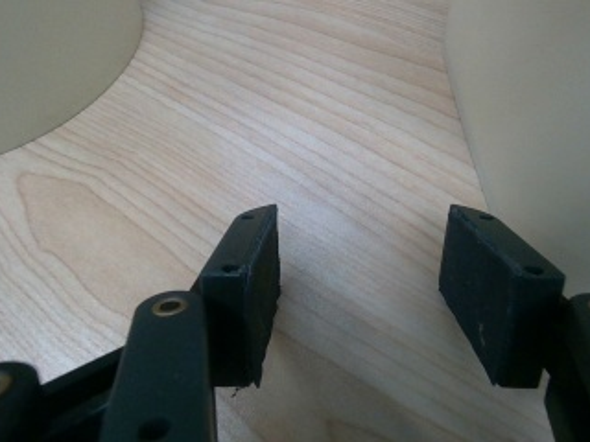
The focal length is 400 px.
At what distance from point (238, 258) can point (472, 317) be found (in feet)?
0.16

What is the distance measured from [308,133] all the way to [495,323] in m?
0.09

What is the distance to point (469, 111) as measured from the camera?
131mm

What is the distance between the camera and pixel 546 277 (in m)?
0.06

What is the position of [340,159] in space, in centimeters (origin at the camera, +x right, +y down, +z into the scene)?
(1.5, -2.1, 13.3)

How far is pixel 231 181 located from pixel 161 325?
0.08m

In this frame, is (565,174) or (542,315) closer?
(542,315)

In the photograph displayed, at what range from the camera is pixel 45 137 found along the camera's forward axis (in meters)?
0.15

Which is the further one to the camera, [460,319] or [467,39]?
[467,39]

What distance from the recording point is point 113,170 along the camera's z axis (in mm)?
140

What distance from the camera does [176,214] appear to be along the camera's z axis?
0.418 feet

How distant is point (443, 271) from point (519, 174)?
3.4 cm

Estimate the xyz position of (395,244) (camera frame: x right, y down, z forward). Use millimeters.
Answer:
(29, 7, 115)

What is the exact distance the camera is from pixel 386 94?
0.15 metres

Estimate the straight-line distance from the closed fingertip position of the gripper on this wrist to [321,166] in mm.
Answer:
34

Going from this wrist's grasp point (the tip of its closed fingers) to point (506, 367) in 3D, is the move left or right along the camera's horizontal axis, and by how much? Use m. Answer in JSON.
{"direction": "right", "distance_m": 0.021}

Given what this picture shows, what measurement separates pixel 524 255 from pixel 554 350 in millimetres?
17

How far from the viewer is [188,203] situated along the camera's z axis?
0.13 metres

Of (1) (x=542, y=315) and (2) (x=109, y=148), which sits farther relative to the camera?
(2) (x=109, y=148)

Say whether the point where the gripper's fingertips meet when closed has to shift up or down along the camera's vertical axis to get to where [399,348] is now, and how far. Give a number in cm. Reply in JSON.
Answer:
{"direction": "down", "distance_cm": 2.4}

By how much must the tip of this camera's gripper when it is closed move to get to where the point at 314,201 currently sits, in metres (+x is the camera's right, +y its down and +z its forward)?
(-0.010, -0.015, 0.014)

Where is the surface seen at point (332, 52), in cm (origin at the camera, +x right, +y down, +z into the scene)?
(1.6, -6.9, 16.2)

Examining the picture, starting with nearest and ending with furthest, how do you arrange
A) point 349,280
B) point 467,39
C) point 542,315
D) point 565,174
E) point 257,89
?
point 542,315 → point 565,174 → point 349,280 → point 467,39 → point 257,89

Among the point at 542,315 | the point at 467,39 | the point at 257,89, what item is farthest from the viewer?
the point at 257,89

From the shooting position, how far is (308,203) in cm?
12.5

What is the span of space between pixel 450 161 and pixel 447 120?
1.8 cm

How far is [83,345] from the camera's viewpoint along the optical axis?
108 mm
